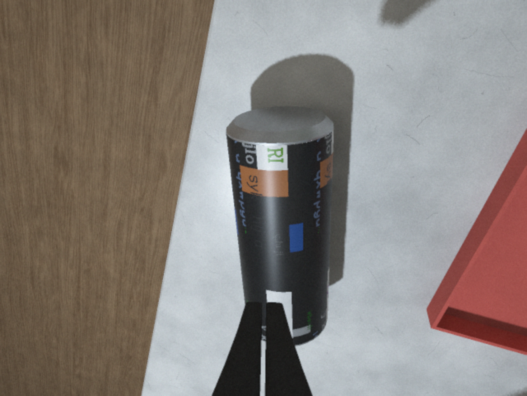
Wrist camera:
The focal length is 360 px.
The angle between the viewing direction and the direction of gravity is 31 degrees.
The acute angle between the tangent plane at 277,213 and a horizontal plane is 5 degrees.
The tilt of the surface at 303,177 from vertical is 57 degrees.
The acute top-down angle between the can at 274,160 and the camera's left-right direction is 87 degrees.
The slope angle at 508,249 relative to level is 0 degrees.
